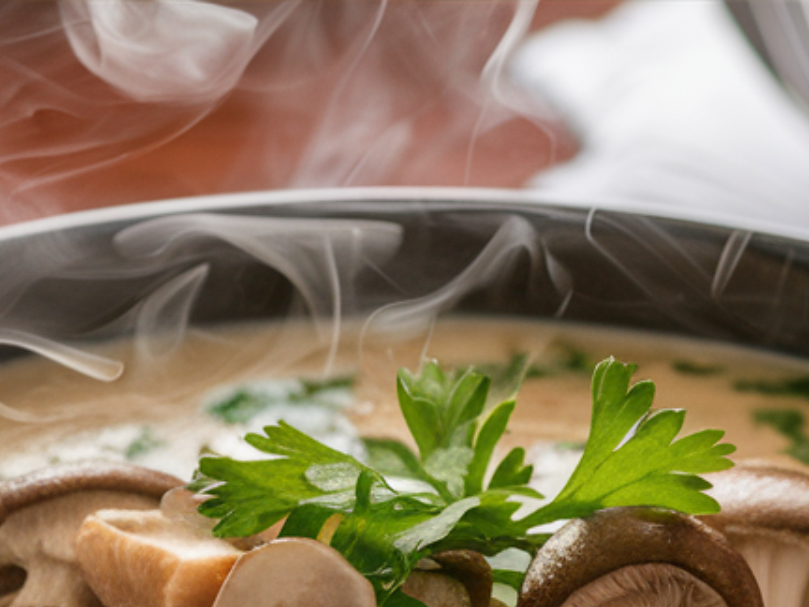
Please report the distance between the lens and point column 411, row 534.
~33.0 centimeters.

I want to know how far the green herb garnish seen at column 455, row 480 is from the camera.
~35.1 centimeters.

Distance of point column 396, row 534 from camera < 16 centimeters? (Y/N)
N.

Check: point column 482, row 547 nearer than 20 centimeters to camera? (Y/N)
N.

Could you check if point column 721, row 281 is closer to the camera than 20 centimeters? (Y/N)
N.

